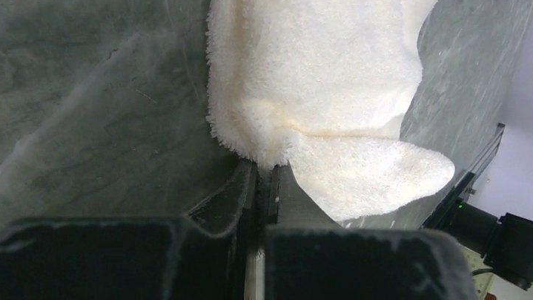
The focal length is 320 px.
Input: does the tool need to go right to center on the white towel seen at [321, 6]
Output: yep
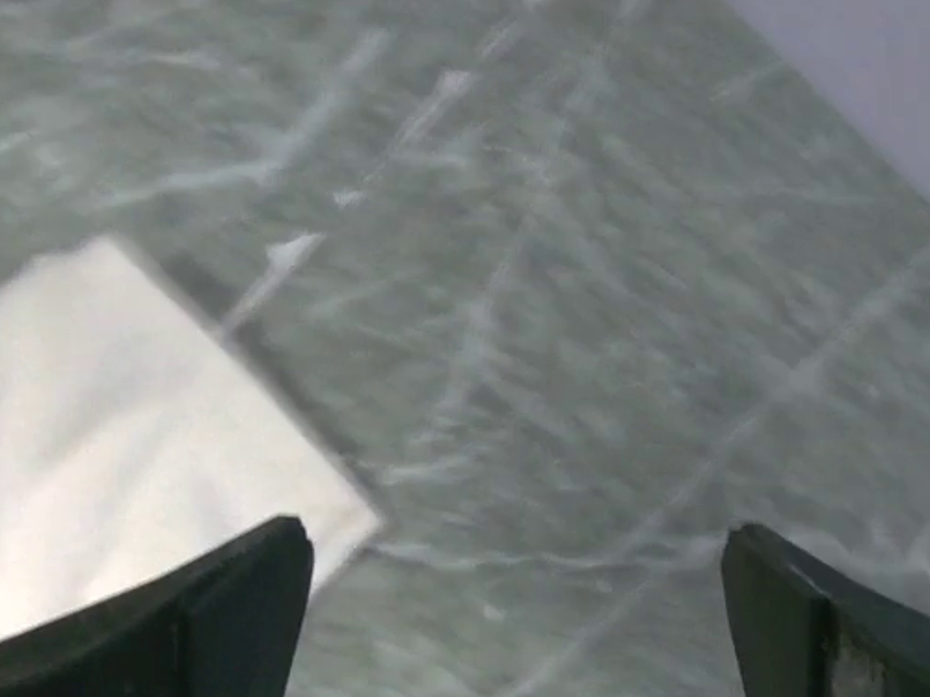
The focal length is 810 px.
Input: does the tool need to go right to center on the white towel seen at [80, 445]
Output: nope
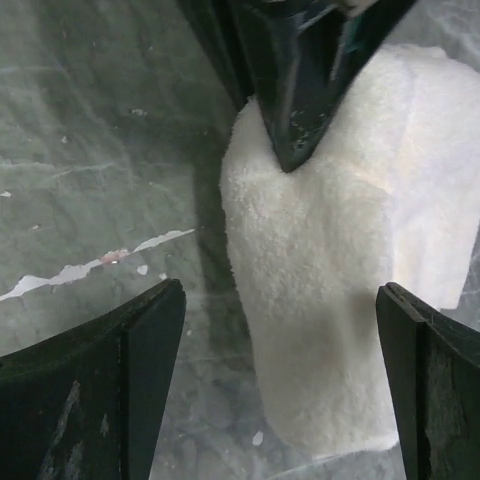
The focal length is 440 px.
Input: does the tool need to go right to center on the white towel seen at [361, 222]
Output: yep
